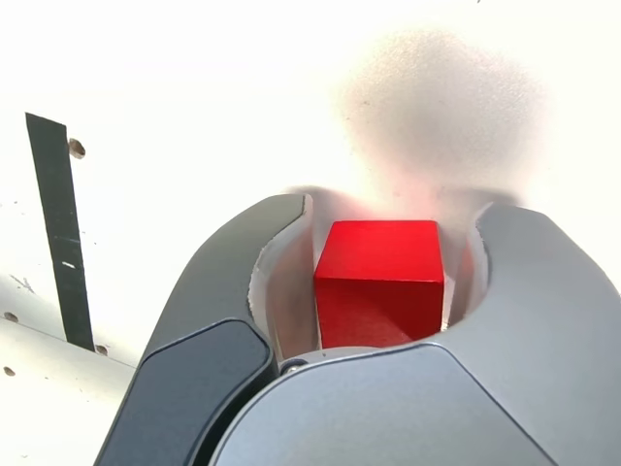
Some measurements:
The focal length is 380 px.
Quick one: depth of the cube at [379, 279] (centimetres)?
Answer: Seen from the camera, the cube at [379, 279] lies at a depth of 11.6 centimetres.
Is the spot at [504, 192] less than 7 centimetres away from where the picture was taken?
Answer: no
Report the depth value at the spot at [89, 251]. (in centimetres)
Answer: Measured from the camera, the spot at [89, 251] is 19.8 centimetres away.
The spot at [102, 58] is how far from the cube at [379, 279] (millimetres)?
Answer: The 3D distance between the cube at [379, 279] and the spot at [102, 58] comes to 133 millimetres.
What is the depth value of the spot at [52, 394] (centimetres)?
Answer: In this image, the depth of the spot at [52, 394] is roughly 28.4 centimetres.
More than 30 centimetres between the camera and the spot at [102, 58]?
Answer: no
